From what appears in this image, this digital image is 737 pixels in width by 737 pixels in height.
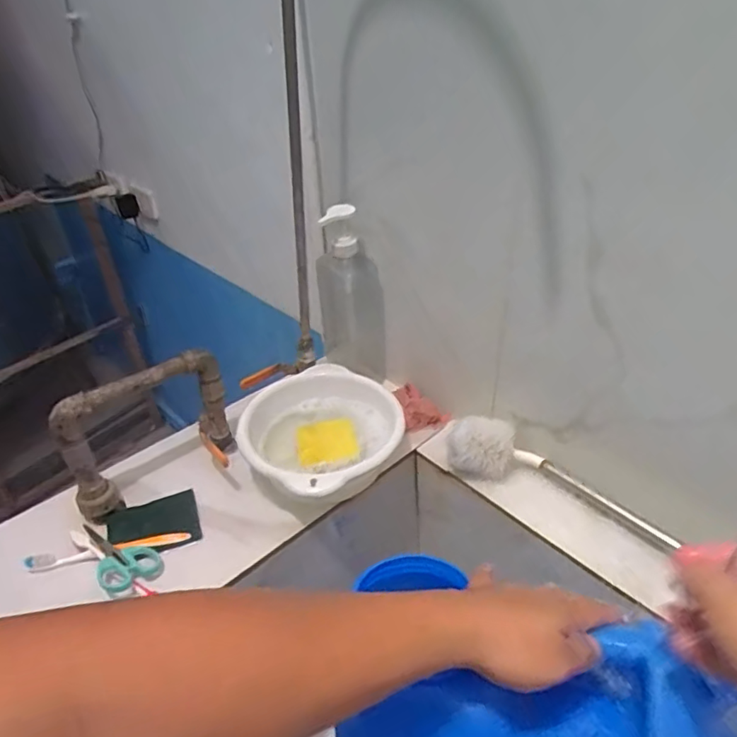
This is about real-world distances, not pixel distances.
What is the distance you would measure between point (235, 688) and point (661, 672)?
1.032 ft

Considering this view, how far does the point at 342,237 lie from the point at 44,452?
5.028ft

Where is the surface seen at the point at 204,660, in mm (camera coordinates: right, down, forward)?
(-81, 143, 267)

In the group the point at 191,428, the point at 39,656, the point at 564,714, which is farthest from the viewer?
the point at 191,428

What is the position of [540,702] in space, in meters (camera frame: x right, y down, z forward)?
(0.134, 0.261, 0.423)

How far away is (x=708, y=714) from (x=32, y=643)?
43.0 centimetres

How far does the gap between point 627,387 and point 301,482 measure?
13.99 inches

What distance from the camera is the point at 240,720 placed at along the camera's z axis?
0.904ft

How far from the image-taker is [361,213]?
2.364ft

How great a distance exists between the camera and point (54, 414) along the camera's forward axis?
563 millimetres

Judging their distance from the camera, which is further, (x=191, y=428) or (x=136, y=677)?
(x=191, y=428)

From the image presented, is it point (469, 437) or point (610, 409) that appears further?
point (469, 437)

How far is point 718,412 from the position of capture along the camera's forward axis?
1.608 feet

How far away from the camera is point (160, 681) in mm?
255

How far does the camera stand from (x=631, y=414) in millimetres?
567

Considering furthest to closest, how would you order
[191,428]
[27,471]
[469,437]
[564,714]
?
[27,471]
[191,428]
[469,437]
[564,714]

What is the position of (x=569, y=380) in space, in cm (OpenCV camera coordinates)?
(22.7, 1.4, 61.5)

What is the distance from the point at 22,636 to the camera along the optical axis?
0.835 feet

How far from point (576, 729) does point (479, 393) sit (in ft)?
1.723

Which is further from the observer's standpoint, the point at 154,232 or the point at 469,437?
the point at 154,232

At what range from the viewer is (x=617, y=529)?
24.80 inches

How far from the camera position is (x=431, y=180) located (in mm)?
690

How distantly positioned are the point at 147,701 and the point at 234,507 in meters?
0.426
